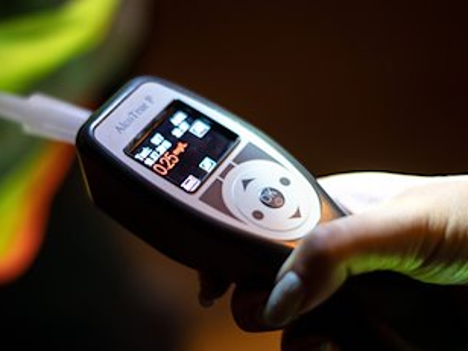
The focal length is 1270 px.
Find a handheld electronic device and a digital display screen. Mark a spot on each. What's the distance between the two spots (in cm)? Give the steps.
Handheld electronic device: pixel (198, 181), depth ≈ 41.0 cm
Digital display screen: pixel (183, 146), depth ≈ 42.2 cm
Gap across the image ≈ 1.3 cm
Depth gap = 42.2 - 41.0 = 1.2 cm
Distance = sqrt(gap across the image^2 + depth gap^2) = sqrt(1.3^2 + 1.2^2) = 1.8 cm
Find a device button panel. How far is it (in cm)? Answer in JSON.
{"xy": [269, 196], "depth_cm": 41.2}
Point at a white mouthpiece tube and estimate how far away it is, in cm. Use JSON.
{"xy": [38, 114], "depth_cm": 44.8}
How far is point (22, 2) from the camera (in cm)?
49.4
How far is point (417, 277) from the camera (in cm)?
41.0
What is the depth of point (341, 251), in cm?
36.8
